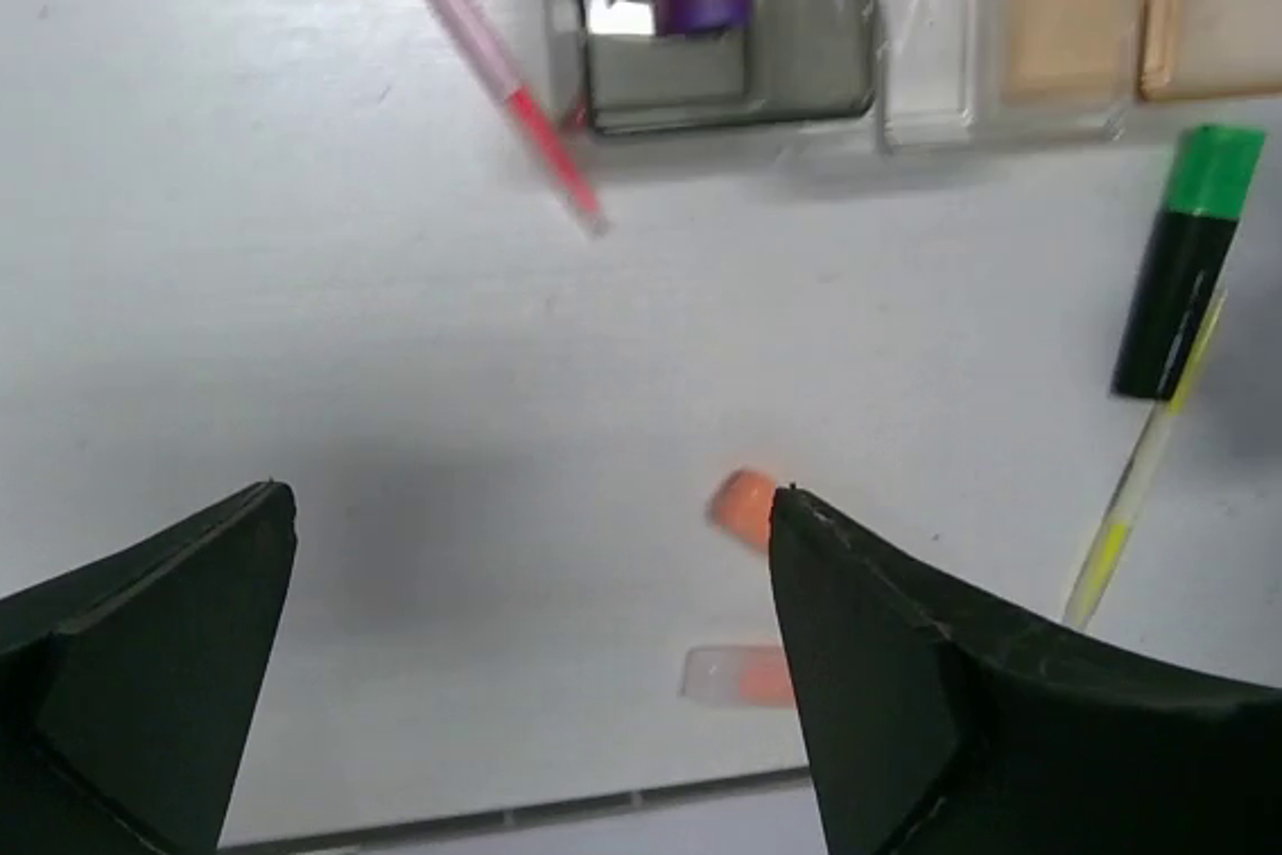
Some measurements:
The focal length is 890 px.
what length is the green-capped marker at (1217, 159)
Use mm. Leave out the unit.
103

